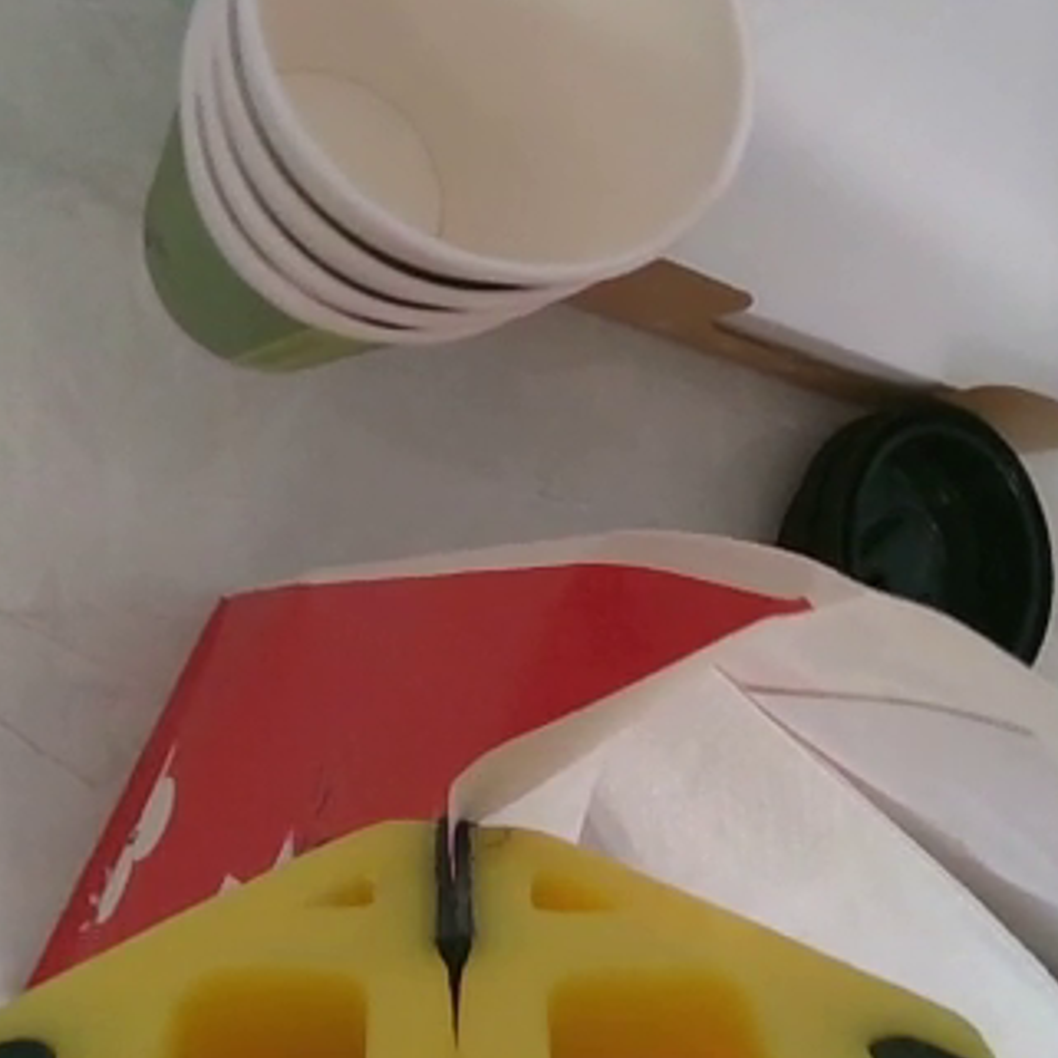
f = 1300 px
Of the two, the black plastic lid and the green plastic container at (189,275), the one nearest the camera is the green plastic container.
